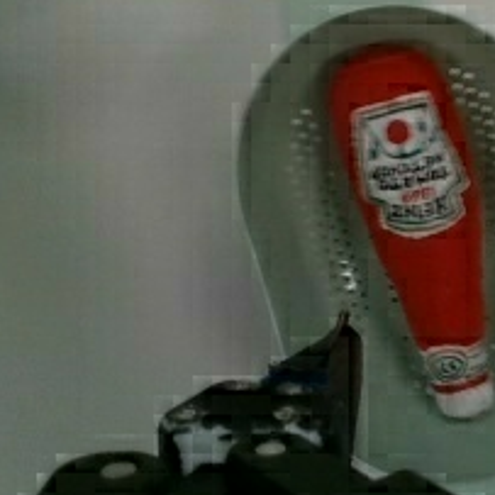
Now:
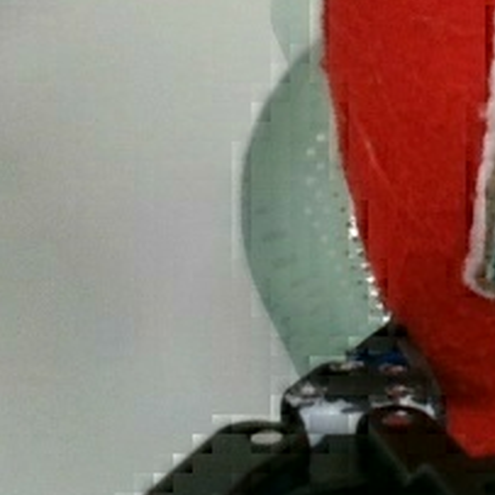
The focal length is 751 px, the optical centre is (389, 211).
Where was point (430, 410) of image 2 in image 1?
on the gripper
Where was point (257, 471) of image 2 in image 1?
on the gripper
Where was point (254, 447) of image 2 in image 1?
on the gripper
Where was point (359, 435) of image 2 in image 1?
on the gripper
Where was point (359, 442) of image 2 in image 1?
on the gripper
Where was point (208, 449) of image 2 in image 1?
on the gripper
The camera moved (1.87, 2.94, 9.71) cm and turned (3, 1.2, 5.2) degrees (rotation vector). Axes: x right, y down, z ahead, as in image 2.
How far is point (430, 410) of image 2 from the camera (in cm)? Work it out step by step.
Same point in image 1: it moves with the camera, so can't triangulate
Depth by eye ≈ 11.7 cm
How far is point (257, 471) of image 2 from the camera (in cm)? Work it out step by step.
Same point in image 1: it moves with the camera, so can't triangulate
Depth by eye ≈ 9.6 cm
